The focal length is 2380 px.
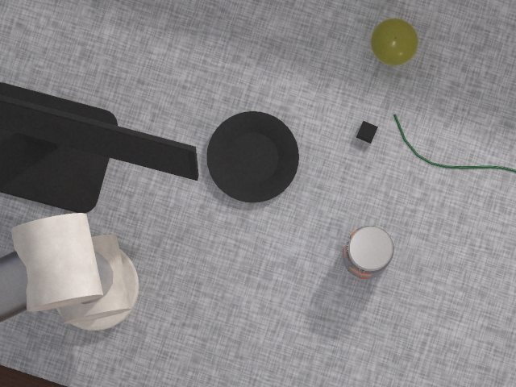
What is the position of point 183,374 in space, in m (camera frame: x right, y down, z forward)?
(-0.117, 0.285, 3.748)

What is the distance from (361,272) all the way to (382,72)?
1.133 feet

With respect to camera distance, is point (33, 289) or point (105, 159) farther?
point (105, 159)

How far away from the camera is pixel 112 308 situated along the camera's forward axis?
11.723 ft

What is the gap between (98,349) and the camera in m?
3.751

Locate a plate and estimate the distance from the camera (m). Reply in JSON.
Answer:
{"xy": [252, 156], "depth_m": 3.786}

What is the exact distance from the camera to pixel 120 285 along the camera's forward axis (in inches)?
141.53

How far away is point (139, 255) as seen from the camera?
3.769m

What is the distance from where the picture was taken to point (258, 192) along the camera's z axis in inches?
148.49

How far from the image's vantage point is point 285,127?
3.779 metres

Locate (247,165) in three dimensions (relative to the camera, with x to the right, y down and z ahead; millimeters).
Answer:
(-16, -44, 3784)

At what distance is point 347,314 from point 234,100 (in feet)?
1.263

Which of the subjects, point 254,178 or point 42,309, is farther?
point 254,178

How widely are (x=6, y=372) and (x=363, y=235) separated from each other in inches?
46.49

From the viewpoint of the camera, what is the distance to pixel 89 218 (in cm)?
377.5

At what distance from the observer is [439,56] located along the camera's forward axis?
12.510 feet

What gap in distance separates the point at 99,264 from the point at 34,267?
0.668 feet
